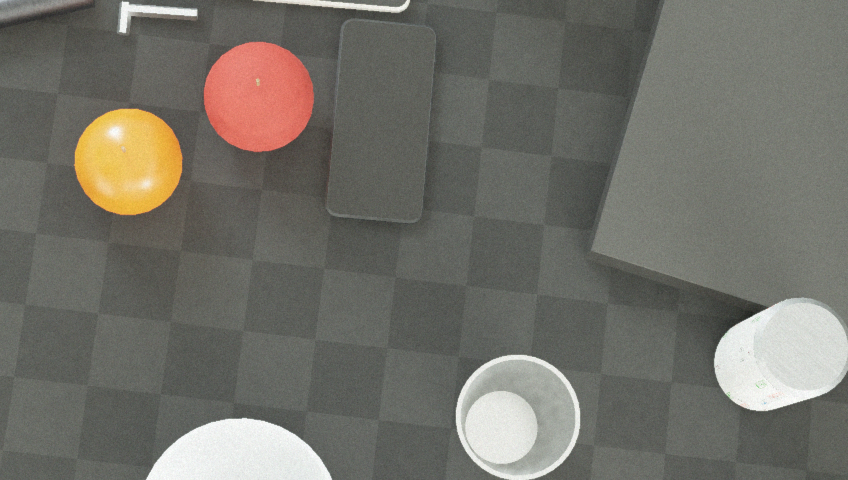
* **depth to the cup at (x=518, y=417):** 4.2 ft
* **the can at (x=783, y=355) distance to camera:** 3.9 ft
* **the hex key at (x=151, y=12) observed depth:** 4.3 ft
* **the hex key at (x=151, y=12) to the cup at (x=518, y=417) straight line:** 1.3 ft
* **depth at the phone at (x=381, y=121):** 4.3 ft
